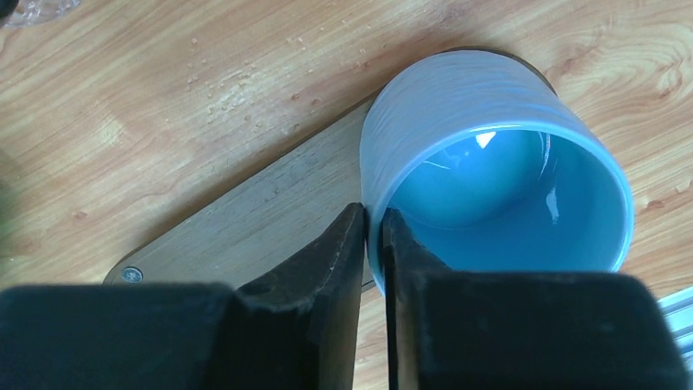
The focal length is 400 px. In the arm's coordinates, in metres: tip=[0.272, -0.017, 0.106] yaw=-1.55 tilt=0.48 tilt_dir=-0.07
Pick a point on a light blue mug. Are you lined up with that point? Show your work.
Light blue mug: at (492, 176)
Where the gripper would land: (374, 133)
Offset right in the picture ≈ 0.059 m
Offset up in the picture ≈ -0.008 m
Picture right, in the arm's axes = (cos(yaw), sin(yaw)) = (cos(-1.55), sin(-1.55)) = (0.021, -1.000)
Picture up, in the arm's axes = (-sin(yaw), cos(yaw)) = (1.000, 0.021)
Move = offset right × picture right + offset up × picture up = 0.059 × (0.021, -1.000) + (-0.008) × (1.000, 0.021) = (-0.007, -0.059) m
Goal = tip + move = (0.272, -0.017) + (-0.007, -0.059) = (0.265, -0.076) m
Distance to move = √((-0.007)² + (-0.059)²) = 0.059 m
Lined up (within 0.02 m)? 0.059 ≥ 0.02, so no
